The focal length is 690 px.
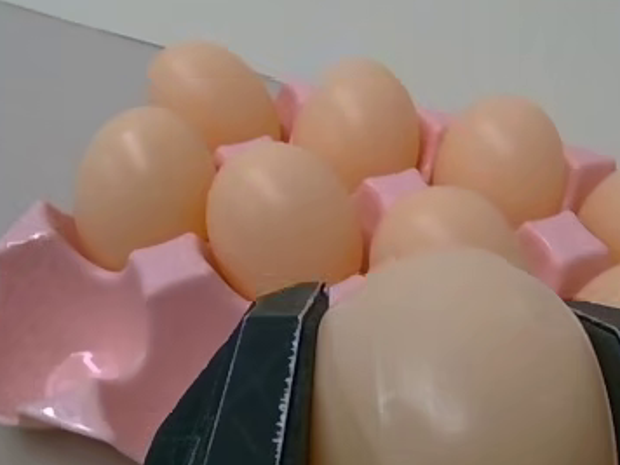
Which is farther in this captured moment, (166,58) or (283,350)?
(166,58)

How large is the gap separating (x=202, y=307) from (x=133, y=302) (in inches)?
0.73

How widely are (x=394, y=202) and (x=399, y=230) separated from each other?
0.60 inches

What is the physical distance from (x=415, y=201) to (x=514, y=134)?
0.049 m

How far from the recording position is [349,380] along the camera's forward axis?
0.074 m

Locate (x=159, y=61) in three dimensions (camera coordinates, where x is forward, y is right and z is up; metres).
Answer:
(0.230, -0.048, 0.055)

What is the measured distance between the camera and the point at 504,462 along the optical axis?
0.067 meters

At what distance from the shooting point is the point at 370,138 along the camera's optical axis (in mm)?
211

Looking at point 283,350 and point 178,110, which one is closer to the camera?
point 283,350

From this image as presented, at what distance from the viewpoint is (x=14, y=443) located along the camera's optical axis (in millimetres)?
183

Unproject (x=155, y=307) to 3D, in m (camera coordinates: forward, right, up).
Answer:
(0.174, -0.038, -0.019)

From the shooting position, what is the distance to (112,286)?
18.8 cm

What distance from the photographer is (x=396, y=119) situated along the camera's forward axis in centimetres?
21.6

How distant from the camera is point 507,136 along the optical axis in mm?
202

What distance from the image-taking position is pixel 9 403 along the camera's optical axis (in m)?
0.170

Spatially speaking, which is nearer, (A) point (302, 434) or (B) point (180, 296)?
(A) point (302, 434)

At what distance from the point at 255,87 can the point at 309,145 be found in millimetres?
34

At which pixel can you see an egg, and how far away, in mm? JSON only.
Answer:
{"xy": [460, 413], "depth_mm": 68}
